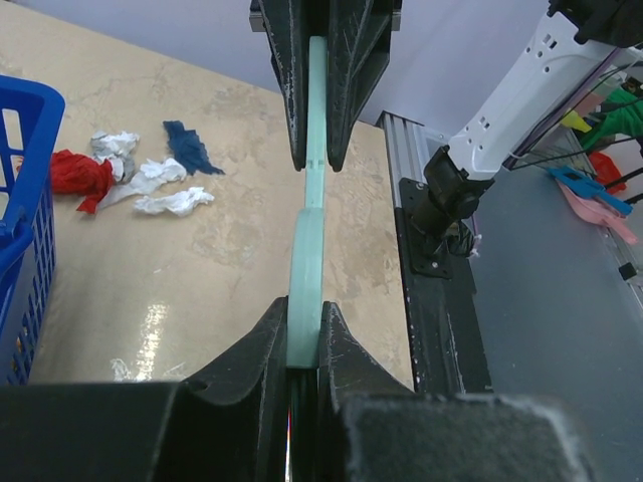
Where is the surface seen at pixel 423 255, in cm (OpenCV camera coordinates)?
(14.8, 1.8, 60.6)

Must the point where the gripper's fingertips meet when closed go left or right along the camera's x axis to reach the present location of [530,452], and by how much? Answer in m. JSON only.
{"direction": "right", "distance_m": 0.024}

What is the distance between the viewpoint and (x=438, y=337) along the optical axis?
1.747 ft

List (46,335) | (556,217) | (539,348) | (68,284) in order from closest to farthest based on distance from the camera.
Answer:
(46,335) → (68,284) → (539,348) → (556,217)

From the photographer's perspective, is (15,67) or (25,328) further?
(15,67)

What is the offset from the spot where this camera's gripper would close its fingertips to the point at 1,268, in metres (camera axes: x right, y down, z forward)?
(-0.155, -0.012, 0.046)

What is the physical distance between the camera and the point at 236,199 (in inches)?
21.63

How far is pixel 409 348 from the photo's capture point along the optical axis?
51.2 cm

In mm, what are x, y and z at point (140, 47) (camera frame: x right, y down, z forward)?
(-322, -337, 665)

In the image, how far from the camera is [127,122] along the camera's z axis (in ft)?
1.83

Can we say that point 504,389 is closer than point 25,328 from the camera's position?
No

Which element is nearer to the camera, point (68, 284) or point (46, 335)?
point (46, 335)

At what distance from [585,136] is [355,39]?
122.8 centimetres

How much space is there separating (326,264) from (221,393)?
47.5 cm

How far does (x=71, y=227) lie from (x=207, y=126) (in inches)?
10.29

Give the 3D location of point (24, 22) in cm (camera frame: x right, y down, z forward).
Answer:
(-46.7, -34.1, 59.8)

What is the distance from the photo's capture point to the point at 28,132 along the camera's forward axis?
0.974 ft

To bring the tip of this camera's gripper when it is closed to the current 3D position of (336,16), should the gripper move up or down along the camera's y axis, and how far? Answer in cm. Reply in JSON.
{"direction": "up", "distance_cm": 11.5}

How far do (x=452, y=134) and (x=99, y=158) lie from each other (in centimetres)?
68.8

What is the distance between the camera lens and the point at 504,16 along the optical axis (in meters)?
0.66

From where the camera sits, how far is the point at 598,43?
37.3cm

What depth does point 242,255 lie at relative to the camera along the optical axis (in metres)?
0.50

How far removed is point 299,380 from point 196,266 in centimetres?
38.5

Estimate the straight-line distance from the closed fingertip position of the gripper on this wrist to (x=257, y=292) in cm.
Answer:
34.2

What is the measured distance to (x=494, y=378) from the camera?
52.6cm

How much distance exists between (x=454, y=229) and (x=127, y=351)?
0.49 m

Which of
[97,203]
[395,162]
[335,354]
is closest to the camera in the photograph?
[335,354]
